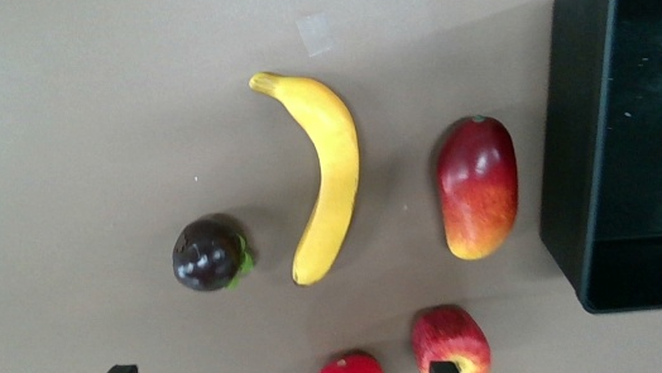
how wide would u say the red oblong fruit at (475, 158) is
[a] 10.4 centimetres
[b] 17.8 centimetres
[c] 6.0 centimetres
c
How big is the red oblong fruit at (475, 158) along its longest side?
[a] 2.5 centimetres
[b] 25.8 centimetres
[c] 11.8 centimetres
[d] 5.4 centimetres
c
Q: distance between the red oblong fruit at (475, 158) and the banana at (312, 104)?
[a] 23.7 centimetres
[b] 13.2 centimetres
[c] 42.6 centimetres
b
